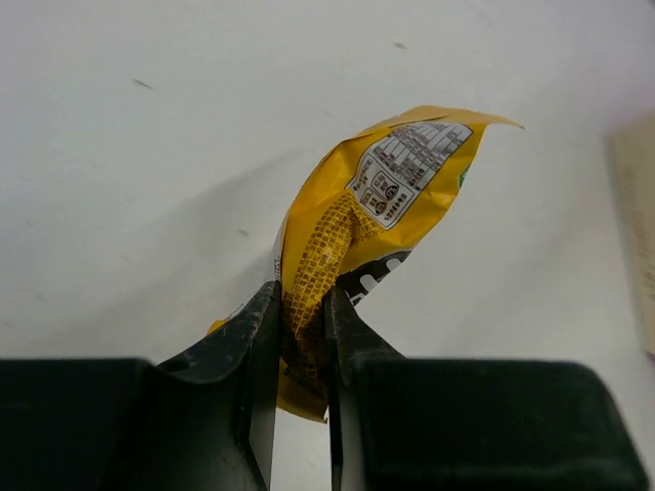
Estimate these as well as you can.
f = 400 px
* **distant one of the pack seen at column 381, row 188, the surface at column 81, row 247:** the surface at column 81, row 247
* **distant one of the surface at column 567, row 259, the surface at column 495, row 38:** the surface at column 495, row 38
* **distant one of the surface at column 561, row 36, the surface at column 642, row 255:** the surface at column 561, row 36
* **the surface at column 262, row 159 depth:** 261 mm
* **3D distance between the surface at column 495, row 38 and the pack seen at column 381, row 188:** 326 mm
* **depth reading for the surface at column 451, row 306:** 274 mm
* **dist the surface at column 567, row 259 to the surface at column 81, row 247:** 343 mm
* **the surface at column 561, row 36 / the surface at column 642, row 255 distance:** 232 mm
